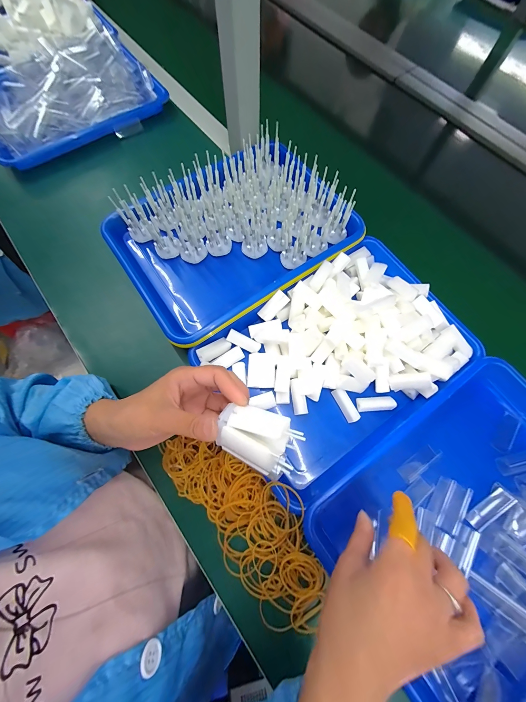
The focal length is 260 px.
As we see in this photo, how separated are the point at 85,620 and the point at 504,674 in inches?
15.38

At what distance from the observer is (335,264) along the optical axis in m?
0.37

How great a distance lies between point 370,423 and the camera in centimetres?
33.4

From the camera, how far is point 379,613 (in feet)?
0.61

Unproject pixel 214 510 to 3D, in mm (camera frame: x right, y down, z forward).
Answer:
(-54, 178, 287)

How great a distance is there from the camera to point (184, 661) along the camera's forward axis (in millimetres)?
237

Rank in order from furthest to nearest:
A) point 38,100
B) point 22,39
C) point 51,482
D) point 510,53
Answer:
point 510,53 > point 22,39 > point 38,100 > point 51,482

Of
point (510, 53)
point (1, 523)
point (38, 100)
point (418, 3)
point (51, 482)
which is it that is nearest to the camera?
point (1, 523)

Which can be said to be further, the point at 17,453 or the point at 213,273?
the point at 213,273

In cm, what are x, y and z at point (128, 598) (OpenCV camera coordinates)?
(-10.9, 20.0, 20.8)

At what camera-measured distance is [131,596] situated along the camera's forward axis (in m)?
0.21

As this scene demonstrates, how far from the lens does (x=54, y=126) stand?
1.539ft

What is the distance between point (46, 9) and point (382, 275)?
34.03 inches

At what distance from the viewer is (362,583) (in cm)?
20.2

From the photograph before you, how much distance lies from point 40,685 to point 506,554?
1.354 ft

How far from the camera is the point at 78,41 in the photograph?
0.49 meters

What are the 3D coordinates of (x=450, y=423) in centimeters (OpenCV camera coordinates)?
(24.1, 9.3, 32.9)

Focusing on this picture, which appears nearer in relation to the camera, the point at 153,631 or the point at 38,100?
the point at 153,631

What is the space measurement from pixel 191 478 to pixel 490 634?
0.35m

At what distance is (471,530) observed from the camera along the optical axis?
288mm

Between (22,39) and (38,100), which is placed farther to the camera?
(22,39)

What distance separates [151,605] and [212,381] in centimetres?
19.4

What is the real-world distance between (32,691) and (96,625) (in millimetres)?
38
